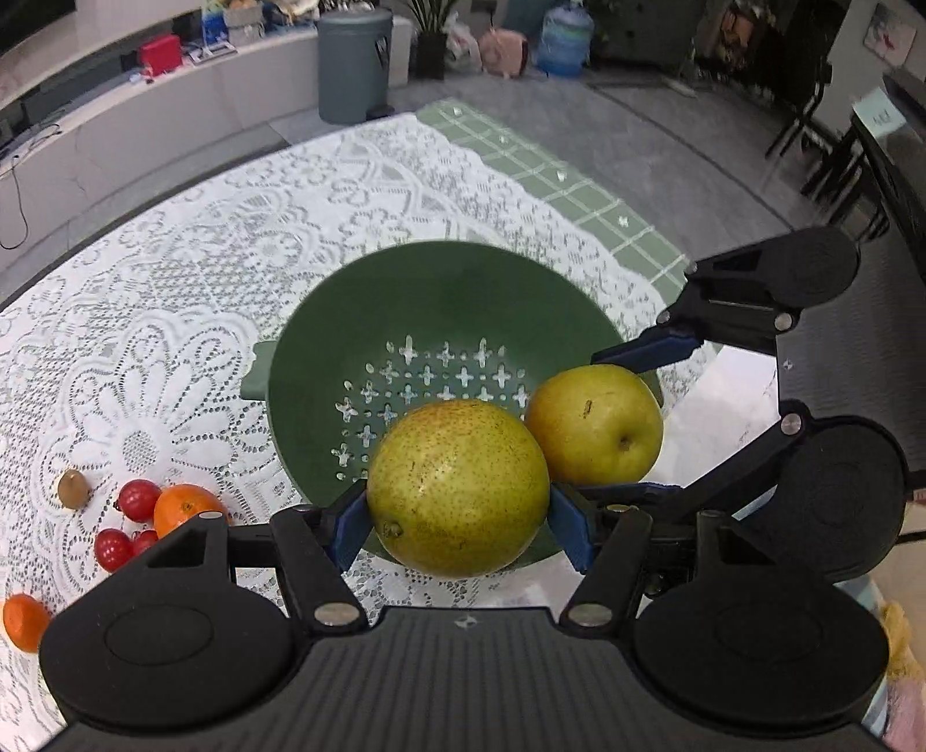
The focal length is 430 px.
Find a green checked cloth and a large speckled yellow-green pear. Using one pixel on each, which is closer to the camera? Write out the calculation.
Green checked cloth: pixel (556, 179), depth ≈ 46.7 cm
Large speckled yellow-green pear: pixel (458, 486), depth ≈ 11.8 cm
Compare the depths: 11.8 < 46.7
Closer to the camera: large speckled yellow-green pear
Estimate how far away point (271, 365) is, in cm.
20.1
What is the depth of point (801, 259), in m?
0.120
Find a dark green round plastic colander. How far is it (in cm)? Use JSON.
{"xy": [324, 369], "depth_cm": 25.2}
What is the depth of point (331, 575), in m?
0.072
